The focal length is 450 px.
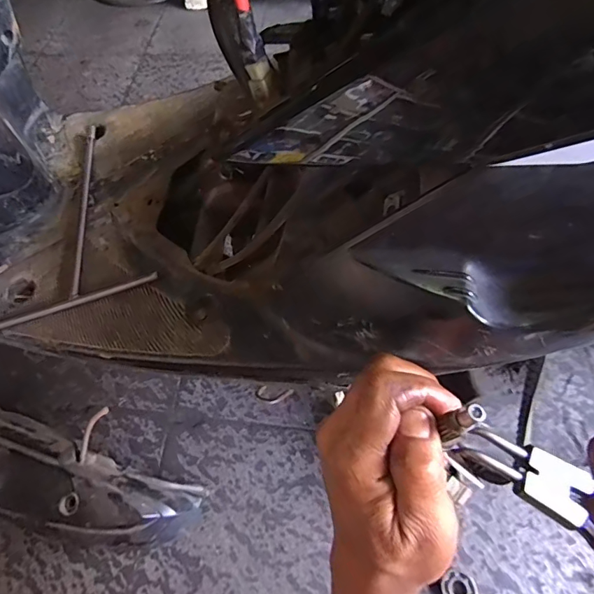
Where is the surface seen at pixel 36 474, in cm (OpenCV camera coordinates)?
(-31.0, 20.8, 53.2)

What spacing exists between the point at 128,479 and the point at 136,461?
0.082 meters

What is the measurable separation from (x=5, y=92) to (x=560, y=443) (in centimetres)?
88.3

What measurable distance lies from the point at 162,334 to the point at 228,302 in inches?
2.88

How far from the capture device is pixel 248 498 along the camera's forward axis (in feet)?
2.046

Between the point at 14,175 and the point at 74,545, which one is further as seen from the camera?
the point at 74,545

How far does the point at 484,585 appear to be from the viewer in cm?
58.2

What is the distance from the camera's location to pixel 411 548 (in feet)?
0.756

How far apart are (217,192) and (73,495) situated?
40.1 centimetres

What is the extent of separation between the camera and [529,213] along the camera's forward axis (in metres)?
0.214

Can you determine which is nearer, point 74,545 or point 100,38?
point 74,545

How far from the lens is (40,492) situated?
20.79 inches

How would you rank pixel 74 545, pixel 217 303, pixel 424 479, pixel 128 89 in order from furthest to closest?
pixel 128 89, pixel 74 545, pixel 217 303, pixel 424 479

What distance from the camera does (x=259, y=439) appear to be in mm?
657

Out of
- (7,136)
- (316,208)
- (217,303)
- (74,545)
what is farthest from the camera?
(74,545)

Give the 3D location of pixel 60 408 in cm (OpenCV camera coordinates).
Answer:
(-36.4, 17.0, 68.1)

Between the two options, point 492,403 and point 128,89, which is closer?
point 492,403

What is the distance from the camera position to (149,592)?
576mm

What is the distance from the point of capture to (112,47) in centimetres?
109.7

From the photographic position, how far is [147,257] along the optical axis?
0.485 m

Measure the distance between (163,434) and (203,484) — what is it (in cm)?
9.2

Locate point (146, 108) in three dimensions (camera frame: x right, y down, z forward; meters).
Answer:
(-0.216, -0.270, 0.606)

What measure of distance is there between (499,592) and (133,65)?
1.231 metres
